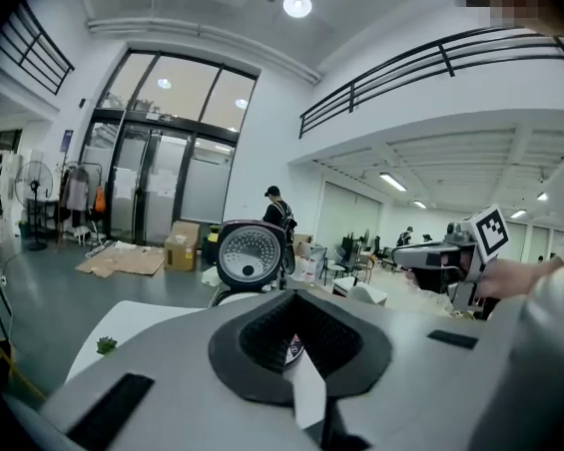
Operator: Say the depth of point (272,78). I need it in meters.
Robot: 2.75 m
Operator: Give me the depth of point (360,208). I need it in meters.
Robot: 4.63 m
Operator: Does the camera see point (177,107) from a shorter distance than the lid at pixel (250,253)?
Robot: no
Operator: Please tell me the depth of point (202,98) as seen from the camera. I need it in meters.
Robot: 2.48 m
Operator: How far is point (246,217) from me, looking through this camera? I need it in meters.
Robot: 3.14 m
